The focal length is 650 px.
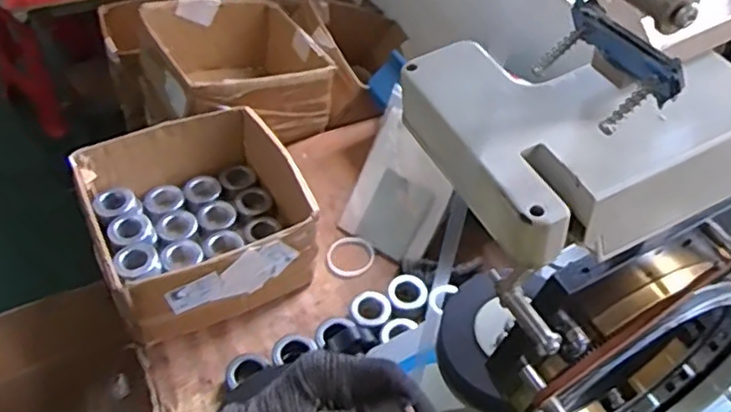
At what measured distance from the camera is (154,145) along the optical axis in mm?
1154

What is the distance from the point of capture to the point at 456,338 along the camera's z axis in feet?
1.97

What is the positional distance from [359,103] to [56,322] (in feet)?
2.36

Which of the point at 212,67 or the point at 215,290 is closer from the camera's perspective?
the point at 215,290

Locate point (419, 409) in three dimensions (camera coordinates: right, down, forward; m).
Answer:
(0.030, 0.110, 0.355)

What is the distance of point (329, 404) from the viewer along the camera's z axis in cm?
35.8

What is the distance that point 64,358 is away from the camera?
3.998 feet

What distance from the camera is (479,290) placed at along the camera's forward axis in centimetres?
61.6

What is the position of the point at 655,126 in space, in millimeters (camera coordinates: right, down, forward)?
(123, -34, 274)

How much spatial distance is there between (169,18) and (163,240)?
522 millimetres

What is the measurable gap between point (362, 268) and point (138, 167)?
1.446 ft

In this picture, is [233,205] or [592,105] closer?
[592,105]

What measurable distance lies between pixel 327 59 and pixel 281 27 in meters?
0.16

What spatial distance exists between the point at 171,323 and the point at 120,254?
14.2 centimetres

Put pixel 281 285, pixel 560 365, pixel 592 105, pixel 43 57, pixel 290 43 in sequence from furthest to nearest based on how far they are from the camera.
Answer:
pixel 43 57 > pixel 290 43 > pixel 281 285 > pixel 560 365 > pixel 592 105

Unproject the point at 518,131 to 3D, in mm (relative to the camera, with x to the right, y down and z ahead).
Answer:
(65, -32, 276)

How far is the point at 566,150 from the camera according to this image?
10.62 inches

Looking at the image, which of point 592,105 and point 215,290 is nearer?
point 592,105

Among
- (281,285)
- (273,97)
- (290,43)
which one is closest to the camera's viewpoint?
(281,285)

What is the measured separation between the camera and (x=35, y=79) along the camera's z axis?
2189mm

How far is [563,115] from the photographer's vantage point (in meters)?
0.28

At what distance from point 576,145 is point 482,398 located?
359mm

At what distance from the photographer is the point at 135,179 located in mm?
1178
